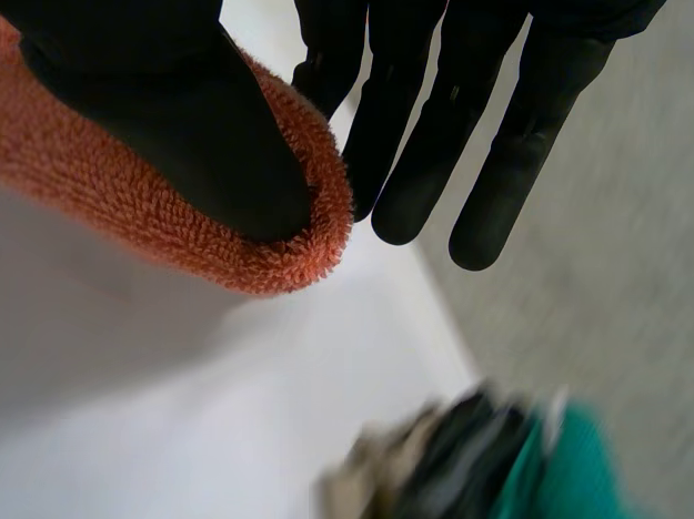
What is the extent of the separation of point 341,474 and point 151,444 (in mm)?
137

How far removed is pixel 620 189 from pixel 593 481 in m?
0.41

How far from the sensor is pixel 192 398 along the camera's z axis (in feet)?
0.68

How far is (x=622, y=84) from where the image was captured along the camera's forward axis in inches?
20.80

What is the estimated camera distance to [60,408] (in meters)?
0.16

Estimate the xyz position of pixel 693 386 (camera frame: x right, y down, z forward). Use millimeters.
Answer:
(424, 156, 538)

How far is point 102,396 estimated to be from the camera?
171mm

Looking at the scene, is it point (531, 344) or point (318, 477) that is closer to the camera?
point (318, 477)

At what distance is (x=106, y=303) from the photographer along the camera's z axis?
18.8cm

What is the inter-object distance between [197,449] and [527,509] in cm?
18.4

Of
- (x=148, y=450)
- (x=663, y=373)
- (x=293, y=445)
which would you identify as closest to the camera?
(x=148, y=450)

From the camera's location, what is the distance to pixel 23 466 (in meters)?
0.14

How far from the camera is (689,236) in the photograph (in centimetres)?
52.1

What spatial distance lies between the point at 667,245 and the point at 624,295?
0.08 m

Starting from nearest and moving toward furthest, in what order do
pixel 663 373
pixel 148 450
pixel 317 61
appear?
pixel 317 61 < pixel 148 450 < pixel 663 373

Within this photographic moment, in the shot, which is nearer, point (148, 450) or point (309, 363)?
point (148, 450)

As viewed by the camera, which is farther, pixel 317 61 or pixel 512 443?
pixel 512 443

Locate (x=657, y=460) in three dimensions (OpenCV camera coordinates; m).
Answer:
(0.398, 0.258, 0.564)

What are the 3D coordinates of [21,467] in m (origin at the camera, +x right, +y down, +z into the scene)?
(-0.106, 0.068, 0.140)

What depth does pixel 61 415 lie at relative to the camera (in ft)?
0.51

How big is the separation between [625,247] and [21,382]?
0.61 metres

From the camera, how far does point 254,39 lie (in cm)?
44.6

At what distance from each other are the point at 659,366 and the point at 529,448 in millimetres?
378
